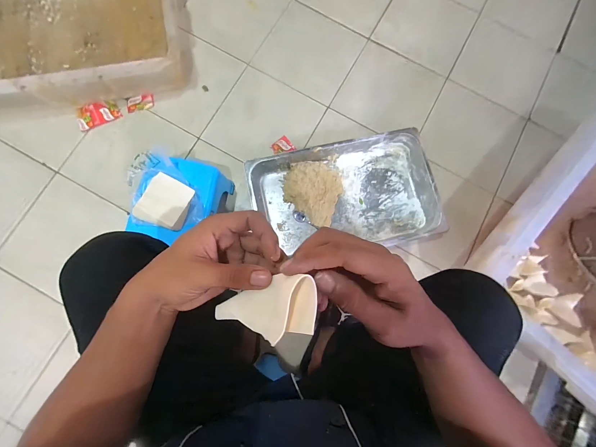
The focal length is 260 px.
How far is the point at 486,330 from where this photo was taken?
0.385 meters

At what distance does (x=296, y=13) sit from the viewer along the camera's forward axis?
926 millimetres

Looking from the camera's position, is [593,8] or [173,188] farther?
[593,8]

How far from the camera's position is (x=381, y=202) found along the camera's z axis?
796 mm

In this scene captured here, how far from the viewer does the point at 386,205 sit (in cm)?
79.4

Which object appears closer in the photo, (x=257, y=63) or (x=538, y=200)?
(x=538, y=200)

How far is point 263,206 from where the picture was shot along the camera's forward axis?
778 mm

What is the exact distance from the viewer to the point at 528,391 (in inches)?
29.21

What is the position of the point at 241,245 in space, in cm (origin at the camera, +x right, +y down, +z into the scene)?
(-5.6, 2.2, 25.7)

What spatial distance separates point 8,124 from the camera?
32.21 inches

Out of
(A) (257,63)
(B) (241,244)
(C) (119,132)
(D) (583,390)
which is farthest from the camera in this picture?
(A) (257,63)

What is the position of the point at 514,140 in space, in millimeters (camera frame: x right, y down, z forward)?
(721, -276, 858)

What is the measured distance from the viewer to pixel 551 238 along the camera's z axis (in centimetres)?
62.5

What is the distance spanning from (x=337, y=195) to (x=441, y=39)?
2.323 ft

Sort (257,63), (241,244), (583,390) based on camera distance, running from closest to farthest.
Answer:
(241,244) < (583,390) < (257,63)

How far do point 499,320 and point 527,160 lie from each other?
0.748m

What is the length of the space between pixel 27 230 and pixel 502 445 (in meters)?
1.137

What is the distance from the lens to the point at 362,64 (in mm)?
887

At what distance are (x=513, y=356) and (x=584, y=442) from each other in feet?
1.225

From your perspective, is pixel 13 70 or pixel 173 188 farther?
pixel 13 70

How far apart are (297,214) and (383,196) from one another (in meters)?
0.274

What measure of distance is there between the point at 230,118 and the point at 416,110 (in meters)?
0.624

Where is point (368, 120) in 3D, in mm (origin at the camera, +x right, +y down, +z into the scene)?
(231, -339, 844)
